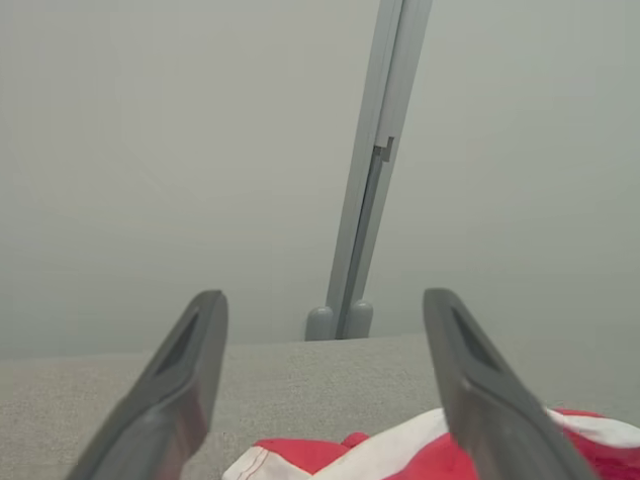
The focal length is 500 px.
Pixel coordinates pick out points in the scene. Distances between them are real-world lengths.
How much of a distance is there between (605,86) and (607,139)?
91 mm

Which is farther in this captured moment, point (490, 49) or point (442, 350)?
point (490, 49)

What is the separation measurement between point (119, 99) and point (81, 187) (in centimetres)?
10.9

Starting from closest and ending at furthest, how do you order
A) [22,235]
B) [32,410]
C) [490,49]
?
[32,410] → [22,235] → [490,49]

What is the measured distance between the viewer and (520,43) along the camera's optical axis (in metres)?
0.664

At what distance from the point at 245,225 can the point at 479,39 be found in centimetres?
39.3

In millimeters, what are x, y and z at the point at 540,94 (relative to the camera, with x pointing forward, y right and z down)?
(708, 318, -211)

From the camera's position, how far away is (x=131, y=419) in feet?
0.242

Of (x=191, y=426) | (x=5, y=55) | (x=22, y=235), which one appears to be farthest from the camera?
(x=22, y=235)

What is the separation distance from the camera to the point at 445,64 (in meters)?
0.648

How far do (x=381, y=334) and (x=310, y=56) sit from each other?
1.486 feet

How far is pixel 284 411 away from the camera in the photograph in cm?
34.6

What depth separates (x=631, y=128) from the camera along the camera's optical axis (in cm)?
78.5

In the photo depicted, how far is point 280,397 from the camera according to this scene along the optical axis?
360mm

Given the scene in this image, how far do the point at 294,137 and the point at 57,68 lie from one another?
265mm

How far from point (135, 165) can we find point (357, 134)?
0.273m

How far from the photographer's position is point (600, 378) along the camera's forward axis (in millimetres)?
444

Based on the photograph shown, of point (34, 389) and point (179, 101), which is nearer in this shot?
point (34, 389)

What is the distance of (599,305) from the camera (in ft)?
3.127

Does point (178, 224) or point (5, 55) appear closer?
point (5, 55)

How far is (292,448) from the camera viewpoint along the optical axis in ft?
0.902

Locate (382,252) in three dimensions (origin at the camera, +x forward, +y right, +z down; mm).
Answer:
(751, 93, 19)

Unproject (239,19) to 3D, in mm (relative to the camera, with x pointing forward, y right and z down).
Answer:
(539, -88, -239)
